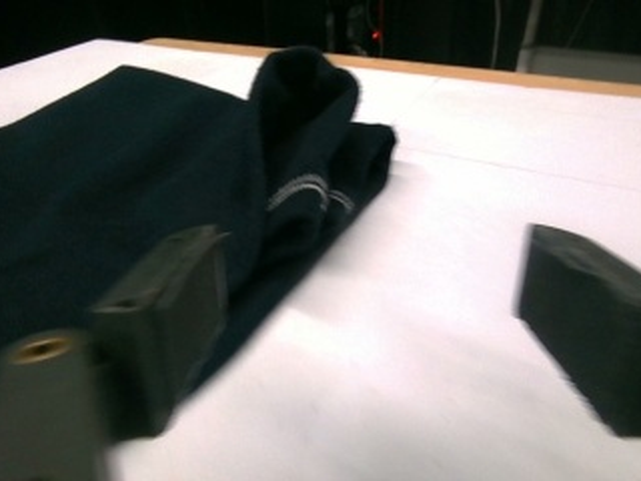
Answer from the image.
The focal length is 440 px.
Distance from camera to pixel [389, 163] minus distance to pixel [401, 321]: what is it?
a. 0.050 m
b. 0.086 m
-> b
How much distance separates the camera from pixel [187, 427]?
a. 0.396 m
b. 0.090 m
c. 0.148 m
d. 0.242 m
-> c
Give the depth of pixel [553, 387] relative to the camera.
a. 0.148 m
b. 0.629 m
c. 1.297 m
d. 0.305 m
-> a
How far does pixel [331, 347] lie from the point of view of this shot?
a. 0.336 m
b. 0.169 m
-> b
